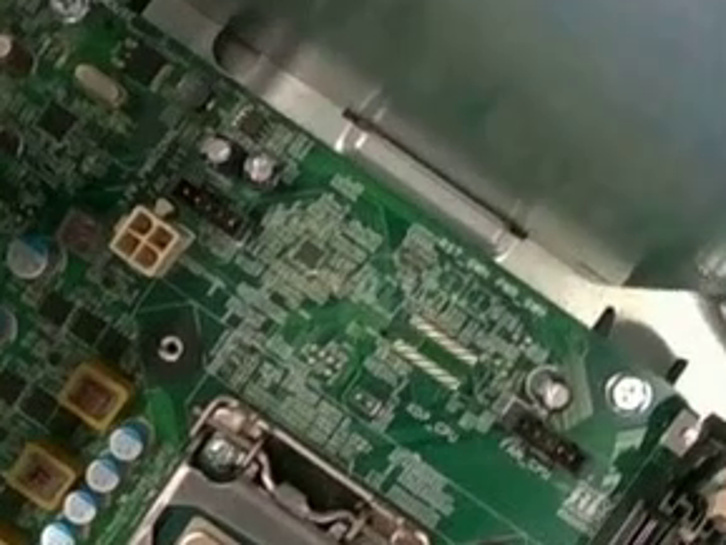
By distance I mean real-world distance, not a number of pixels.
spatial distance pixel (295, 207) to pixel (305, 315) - 2.1 cm
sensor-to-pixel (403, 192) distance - 19.7 cm
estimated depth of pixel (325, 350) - 19.4 cm
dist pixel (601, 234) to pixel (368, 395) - 6.2 cm
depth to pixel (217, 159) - 18.3 cm
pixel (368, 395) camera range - 19.4 cm
